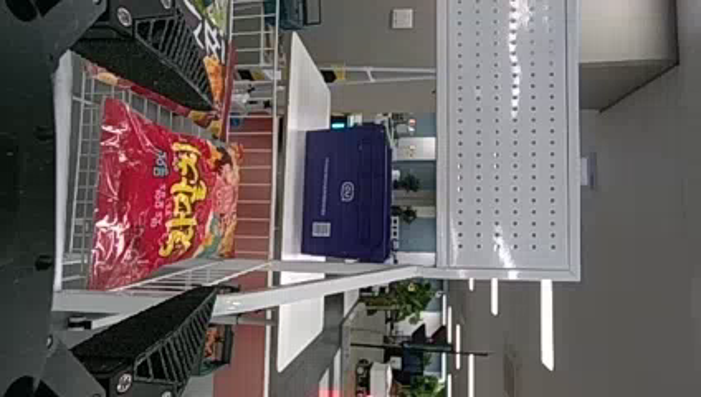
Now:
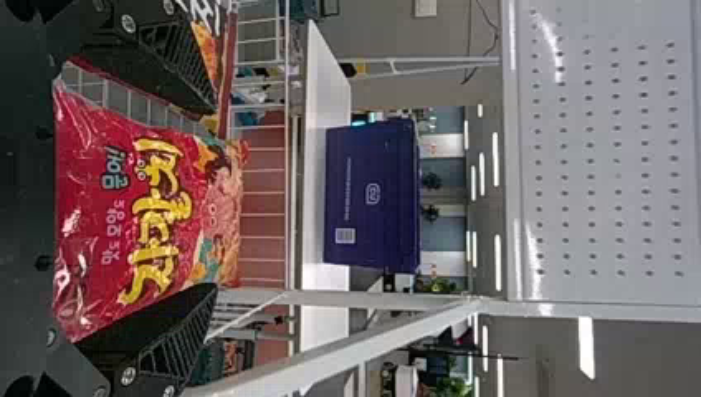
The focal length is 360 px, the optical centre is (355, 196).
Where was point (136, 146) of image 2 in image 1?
[172, 147]
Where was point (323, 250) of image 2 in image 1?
[301, 242]
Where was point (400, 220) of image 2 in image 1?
[371, 216]
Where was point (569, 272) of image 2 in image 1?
[480, 246]
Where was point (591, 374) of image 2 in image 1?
[550, 366]
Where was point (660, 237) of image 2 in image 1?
[542, 221]
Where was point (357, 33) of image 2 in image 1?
[338, 41]
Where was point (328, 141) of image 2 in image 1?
[307, 142]
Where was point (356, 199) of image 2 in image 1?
[332, 196]
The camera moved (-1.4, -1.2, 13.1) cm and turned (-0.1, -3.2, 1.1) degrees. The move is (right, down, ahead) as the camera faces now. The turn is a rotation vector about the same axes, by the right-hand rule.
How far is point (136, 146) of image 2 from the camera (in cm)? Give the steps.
Match in image 1: (172, 147)
Lens distortion: small
With the camera's turn undone = (172, 147) rotated by (0.1, 3.2, -1.1) degrees = (196, 151)
Parallax in x = 196 - 136 = 60 px
Pixels from centre = 196 - 355 = -159 px
Depth = (focal length · move right - pixels from centre · move ahead) / parallax = (360 · (-1.4) - (-159) · 13.1) / 60 = (-504 - (-2082.9)) / 60 = 1578.9 / 60 = 26.3 cm
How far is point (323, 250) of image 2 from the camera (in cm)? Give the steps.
Match in image 1: (301, 242)
Lens distortion: small
With the camera's turn undone = (301, 242) rotated by (0.1, 3.2, -1.1) degrees = (322, 242)
Parallax in y = 242 - 250 = -8 px, too small to triangulate
Depth by eye ≈ 127.6 cm
